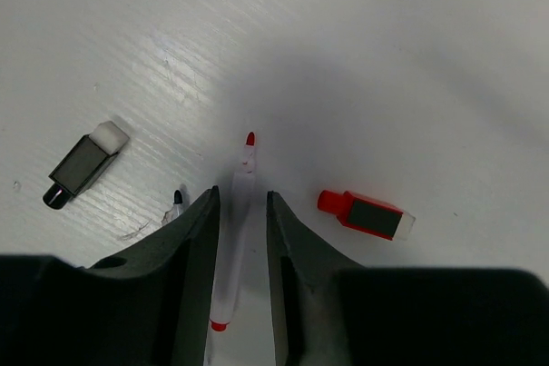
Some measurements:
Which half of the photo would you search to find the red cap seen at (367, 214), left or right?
Right
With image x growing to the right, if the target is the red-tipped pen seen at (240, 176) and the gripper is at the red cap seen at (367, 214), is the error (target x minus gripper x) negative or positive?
Negative
